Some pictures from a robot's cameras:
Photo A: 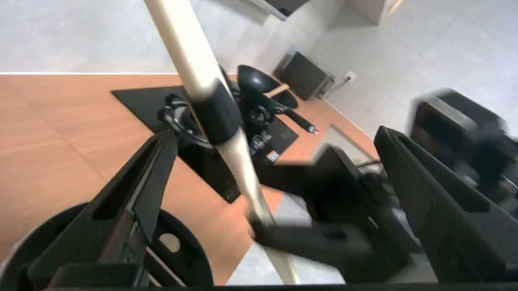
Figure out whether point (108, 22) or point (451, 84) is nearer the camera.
point (108, 22)
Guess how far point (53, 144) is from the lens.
about 445 millimeters
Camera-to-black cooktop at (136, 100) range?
about 695 millimeters
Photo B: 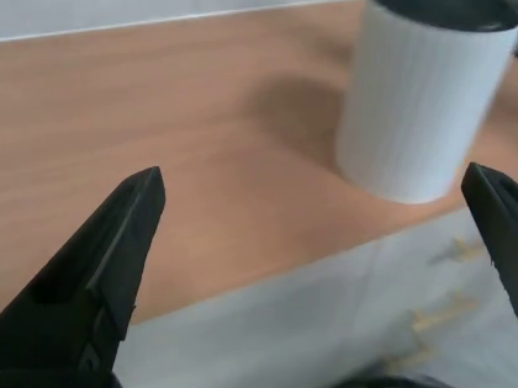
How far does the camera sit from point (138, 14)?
about 722 millimeters
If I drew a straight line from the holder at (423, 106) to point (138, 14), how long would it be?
about 571 millimeters
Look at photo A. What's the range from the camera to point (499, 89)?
about 1614 millimeters
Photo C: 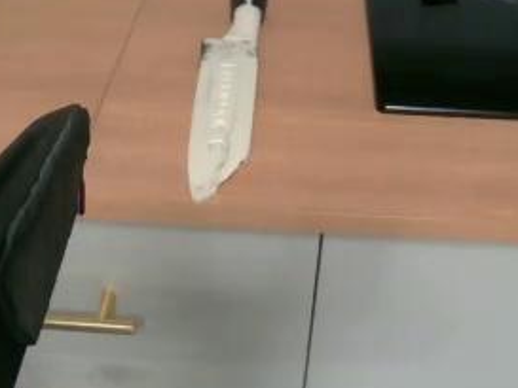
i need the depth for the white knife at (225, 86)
about 390 millimeters
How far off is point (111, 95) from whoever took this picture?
about 400 millimeters
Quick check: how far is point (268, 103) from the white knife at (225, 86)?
about 32 millimeters
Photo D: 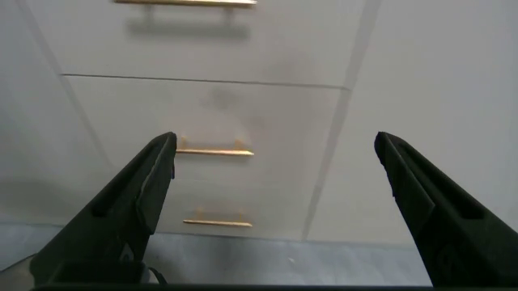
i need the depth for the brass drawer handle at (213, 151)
about 466 millimeters
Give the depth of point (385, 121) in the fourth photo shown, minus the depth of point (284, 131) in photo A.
-726 millimeters
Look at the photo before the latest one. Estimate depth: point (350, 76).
about 420 millimeters
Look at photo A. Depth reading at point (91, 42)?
about 623 millimeters
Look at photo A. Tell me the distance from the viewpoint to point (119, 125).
about 588 millimeters
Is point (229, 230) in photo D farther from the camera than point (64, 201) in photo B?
yes
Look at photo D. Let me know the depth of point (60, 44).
about 341 millimeters
